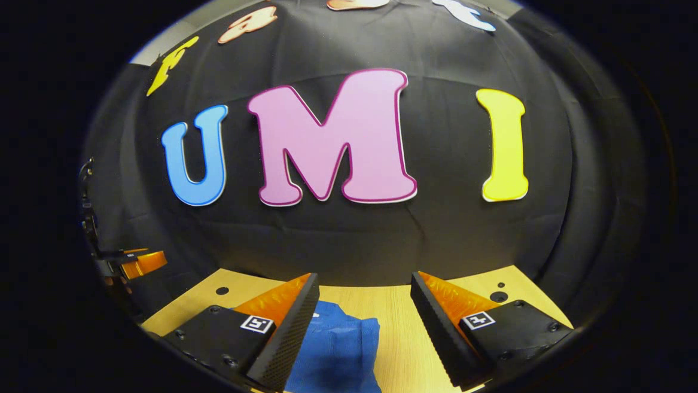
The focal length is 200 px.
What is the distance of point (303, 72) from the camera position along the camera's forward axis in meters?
0.336

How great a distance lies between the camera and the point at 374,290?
497 mm

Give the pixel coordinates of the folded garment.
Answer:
(338,358)

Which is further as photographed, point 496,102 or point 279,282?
point 279,282

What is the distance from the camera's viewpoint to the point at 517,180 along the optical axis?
328 mm

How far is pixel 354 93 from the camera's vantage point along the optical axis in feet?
1.087

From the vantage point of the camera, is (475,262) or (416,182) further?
(475,262)

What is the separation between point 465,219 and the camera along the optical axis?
1.278 feet

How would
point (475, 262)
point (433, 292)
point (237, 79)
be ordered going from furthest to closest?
point (475, 262)
point (237, 79)
point (433, 292)

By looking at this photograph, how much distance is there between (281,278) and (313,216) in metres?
0.313

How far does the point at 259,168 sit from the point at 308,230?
20.8 centimetres

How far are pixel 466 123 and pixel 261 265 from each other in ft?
2.355

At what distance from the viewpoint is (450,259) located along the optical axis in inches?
17.30

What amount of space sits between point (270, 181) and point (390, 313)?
0.469 m

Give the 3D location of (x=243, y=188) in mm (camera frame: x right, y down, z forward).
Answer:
(-274, -24, 448)

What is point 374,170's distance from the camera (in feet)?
1.241

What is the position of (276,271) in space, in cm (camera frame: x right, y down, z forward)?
(-23.6, 27.2, 54.4)

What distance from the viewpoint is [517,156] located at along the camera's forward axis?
309 millimetres
